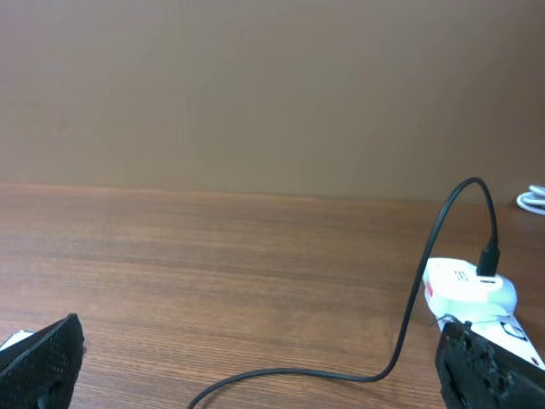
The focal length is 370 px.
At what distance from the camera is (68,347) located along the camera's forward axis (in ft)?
0.284

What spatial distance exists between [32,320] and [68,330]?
0.350m

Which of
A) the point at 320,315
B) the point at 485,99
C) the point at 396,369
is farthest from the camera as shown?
the point at 485,99

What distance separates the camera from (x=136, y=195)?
64.6 centimetres

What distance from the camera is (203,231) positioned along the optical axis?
0.533m

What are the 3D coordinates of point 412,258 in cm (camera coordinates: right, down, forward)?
(17.6, 6.8, 46.9)

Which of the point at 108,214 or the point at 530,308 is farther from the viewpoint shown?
the point at 108,214

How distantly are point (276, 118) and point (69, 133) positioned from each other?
37.6 centimetres

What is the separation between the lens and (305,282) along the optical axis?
42.4cm

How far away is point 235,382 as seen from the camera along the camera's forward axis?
0.989 ft

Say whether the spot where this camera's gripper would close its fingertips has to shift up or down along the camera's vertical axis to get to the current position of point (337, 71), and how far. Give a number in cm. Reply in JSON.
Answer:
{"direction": "up", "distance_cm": 23.5}

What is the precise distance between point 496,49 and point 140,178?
60.2 centimetres

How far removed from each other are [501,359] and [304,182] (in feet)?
1.857

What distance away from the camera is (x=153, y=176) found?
0.666 m

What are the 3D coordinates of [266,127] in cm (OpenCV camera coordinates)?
(-1.1, -12.6, 60.3)

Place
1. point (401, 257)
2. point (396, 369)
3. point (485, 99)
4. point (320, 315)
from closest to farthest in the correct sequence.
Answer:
1. point (396, 369)
2. point (320, 315)
3. point (401, 257)
4. point (485, 99)

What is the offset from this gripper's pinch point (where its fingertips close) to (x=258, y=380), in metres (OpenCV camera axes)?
(-0.009, 0.110, 0.209)

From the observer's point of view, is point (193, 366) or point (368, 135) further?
point (368, 135)

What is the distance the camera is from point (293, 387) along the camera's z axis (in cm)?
29.7

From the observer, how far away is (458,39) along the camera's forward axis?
518 mm

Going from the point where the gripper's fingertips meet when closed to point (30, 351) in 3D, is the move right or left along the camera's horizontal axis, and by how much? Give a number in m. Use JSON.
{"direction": "left", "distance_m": 0.046}

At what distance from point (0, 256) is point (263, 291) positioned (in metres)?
0.355

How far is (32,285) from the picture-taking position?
1.363 feet

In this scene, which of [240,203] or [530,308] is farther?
[240,203]

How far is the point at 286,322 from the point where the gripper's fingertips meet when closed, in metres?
0.284

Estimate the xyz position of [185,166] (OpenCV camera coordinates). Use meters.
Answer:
(-0.154, -0.068, 0.649)

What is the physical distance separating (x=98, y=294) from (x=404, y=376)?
1.049 feet
